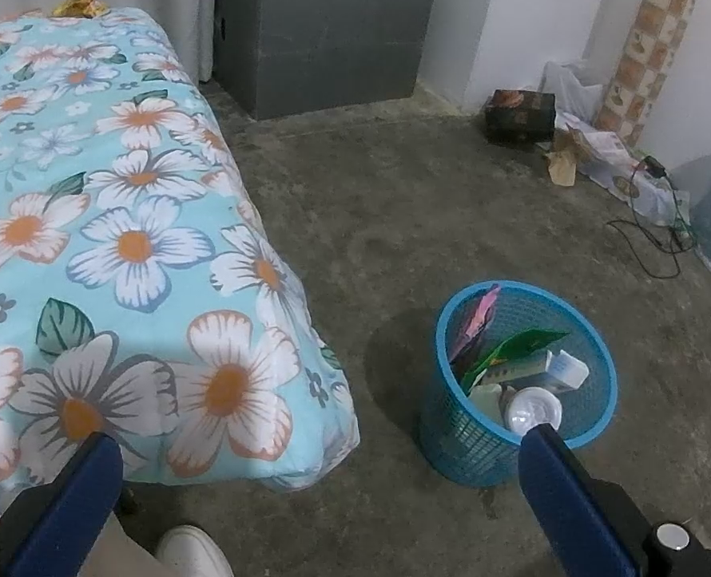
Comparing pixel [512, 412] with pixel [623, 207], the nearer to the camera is pixel [512, 412].
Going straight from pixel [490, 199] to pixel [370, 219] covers 34 cm.
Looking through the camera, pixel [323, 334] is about 81 cm away.
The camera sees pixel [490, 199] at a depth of 118 cm.
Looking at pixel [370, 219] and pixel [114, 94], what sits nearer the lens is pixel [114, 94].
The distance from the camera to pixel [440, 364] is 56 cm.
